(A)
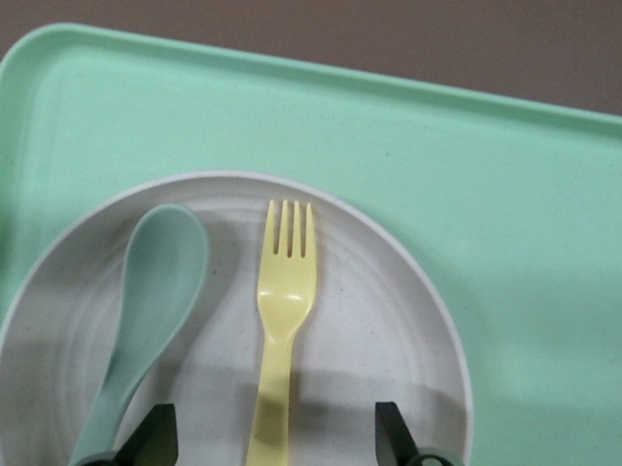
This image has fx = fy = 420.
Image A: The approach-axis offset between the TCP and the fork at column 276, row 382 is 17 mm.
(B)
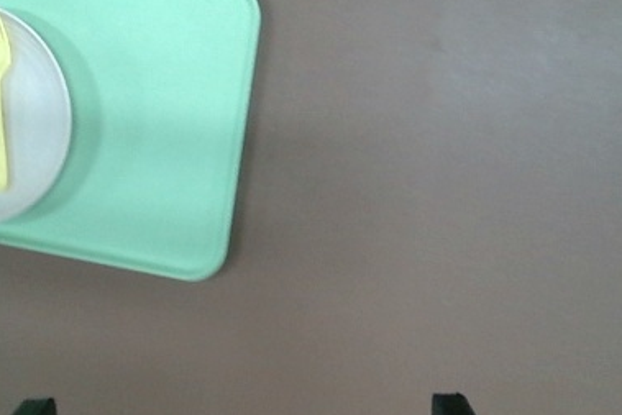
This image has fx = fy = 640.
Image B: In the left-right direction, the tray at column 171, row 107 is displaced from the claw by 87 mm left.
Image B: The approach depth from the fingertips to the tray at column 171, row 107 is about 405 mm.
